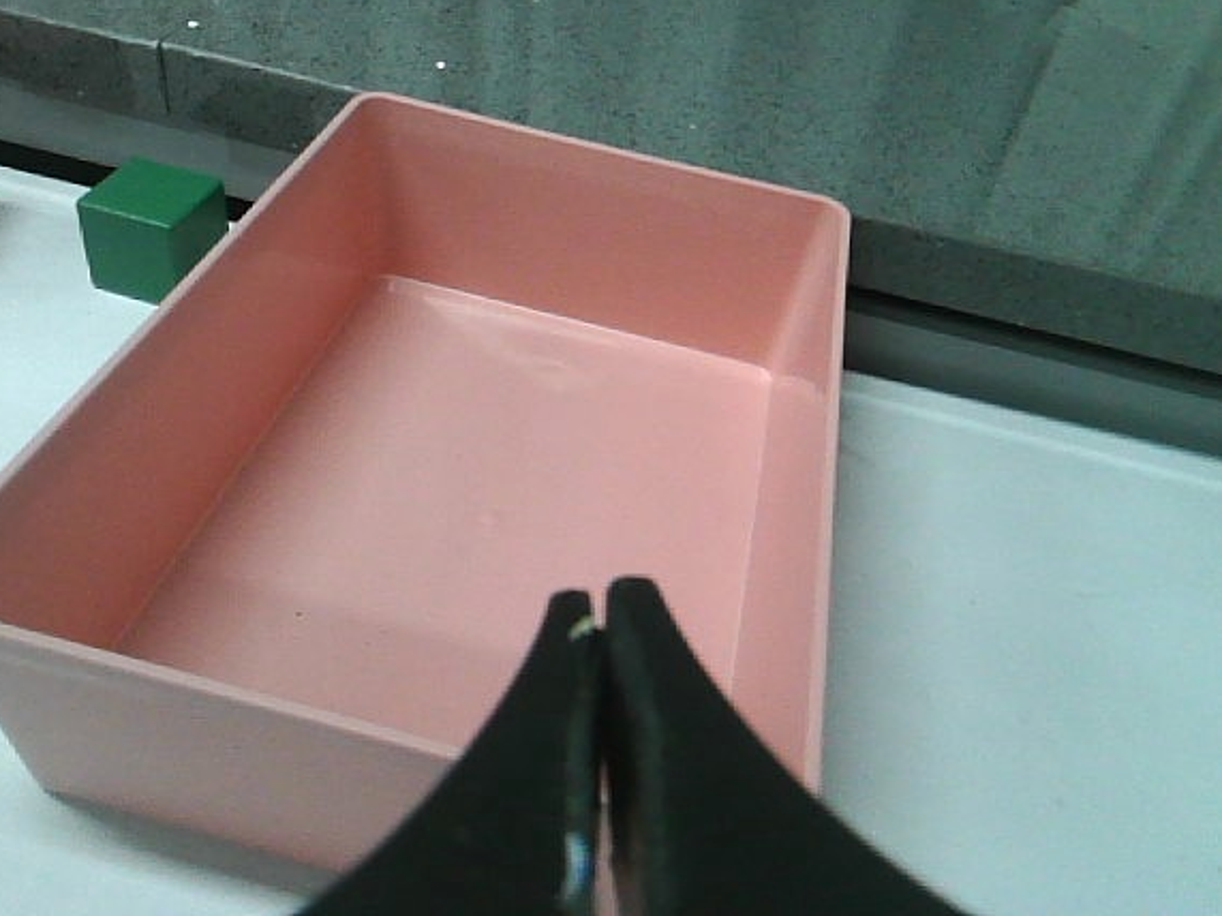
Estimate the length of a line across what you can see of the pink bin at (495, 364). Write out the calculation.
Real span: about 25.0 cm
Opposite edges: (13, 463), (829, 506)
Span in the image = sqrt((829 - 13)^2 + (506 - 463)^2) = 817 px
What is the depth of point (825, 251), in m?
0.495
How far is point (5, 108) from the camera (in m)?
0.574
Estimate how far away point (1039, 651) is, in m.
0.439
